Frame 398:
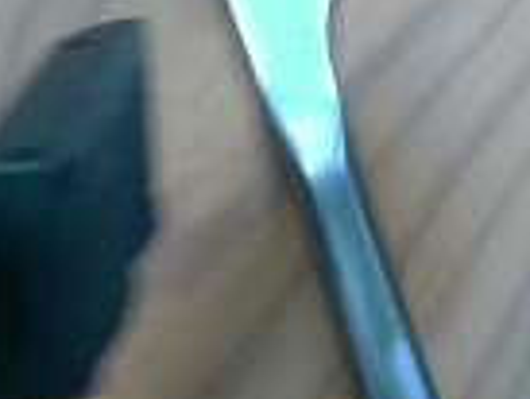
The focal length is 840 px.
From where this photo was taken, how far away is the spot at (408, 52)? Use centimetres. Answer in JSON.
{"value_cm": 14.1}
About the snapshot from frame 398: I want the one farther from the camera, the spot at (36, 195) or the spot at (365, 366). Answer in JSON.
{"value": "spot at (365, 366)"}
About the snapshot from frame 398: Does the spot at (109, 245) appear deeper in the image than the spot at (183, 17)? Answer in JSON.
{"value": false}
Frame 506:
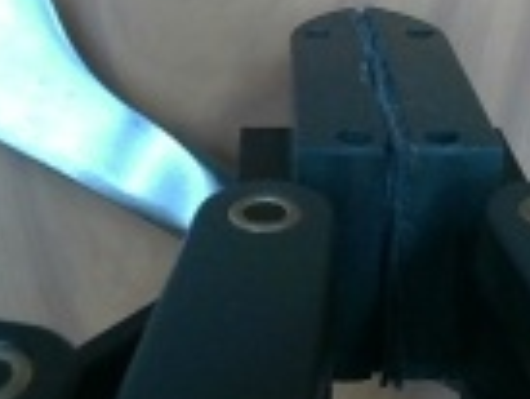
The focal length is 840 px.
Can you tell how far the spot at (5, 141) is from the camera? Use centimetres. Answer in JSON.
{"value_cm": 11.0}
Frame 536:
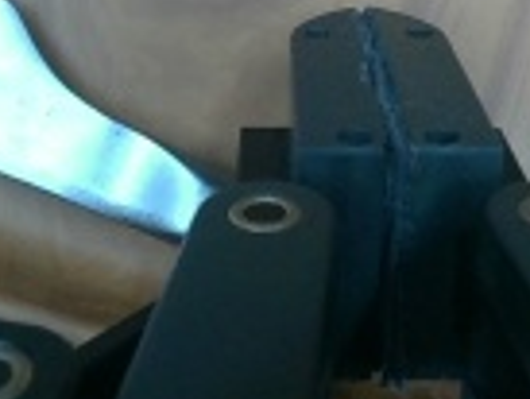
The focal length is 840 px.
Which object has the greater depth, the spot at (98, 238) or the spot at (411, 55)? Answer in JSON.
{"value": "spot at (98, 238)"}
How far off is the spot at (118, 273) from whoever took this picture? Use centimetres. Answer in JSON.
{"value_cm": 11.2}
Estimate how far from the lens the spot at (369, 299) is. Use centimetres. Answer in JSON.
{"value_cm": 8.4}
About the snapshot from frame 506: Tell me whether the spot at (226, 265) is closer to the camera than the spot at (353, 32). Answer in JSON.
{"value": true}
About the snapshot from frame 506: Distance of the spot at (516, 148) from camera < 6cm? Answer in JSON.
{"value": false}
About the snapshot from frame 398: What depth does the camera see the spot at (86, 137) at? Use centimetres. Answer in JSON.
{"value_cm": 7.9}
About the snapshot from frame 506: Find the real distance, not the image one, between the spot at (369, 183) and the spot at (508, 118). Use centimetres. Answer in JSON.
{"value_cm": 4.0}
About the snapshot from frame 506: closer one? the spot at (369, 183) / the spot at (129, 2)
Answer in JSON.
{"value": "spot at (369, 183)"}
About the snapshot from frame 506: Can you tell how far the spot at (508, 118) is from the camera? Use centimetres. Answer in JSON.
{"value_cm": 11.1}
